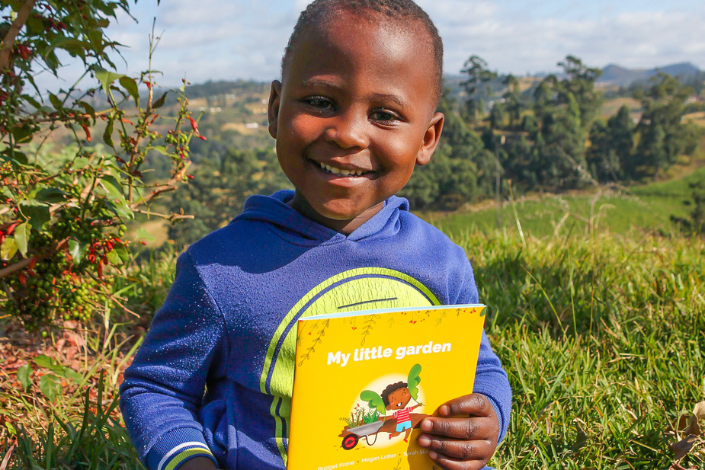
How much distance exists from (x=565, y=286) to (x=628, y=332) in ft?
1.66

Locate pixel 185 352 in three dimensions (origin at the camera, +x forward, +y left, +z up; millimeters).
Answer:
(1473, 387, -273)

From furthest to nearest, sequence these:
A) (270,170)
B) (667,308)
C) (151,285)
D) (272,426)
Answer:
(270,170) > (151,285) > (667,308) > (272,426)

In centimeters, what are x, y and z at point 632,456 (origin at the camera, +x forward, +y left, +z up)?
(195, -89, -70)

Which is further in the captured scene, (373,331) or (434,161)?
(434,161)

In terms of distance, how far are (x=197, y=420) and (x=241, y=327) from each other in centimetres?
28

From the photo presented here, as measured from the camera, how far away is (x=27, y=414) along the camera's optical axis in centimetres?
210

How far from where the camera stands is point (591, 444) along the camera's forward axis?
77.8 inches

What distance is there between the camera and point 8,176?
2174 mm

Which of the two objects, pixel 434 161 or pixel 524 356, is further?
pixel 434 161

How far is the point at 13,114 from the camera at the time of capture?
2272 mm

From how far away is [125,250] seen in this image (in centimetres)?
244

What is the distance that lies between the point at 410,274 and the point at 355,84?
1.62 ft

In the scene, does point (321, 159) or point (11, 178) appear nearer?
point (321, 159)

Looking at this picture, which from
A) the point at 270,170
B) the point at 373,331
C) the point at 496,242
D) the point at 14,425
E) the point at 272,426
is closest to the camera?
the point at 373,331

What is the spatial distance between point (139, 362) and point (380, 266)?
62cm

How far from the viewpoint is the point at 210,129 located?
253ft

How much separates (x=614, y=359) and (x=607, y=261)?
1.08m

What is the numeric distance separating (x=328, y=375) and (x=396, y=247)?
0.46m

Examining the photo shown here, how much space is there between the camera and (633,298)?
2.88 meters

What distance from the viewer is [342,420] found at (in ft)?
4.15

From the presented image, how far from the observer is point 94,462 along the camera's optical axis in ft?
5.94

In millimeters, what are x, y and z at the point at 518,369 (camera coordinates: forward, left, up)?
(2310, -617, -498)
